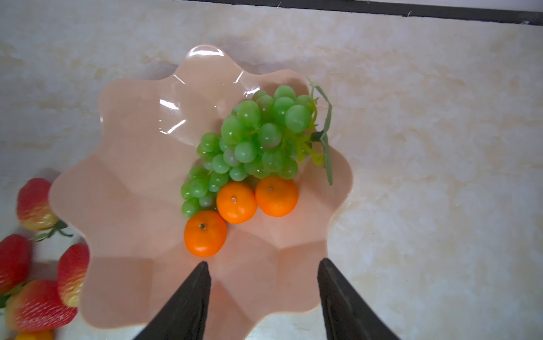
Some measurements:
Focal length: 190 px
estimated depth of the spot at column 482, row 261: 22.3cm
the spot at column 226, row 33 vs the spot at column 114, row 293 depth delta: 11.5cm
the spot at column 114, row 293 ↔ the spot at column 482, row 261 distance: 38.7cm
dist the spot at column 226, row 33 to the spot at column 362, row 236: 31.1cm
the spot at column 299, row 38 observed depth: 27.6cm
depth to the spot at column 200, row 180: 20.6cm
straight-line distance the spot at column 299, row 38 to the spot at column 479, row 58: 26.4cm
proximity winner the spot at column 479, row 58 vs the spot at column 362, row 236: the spot at column 362, row 236
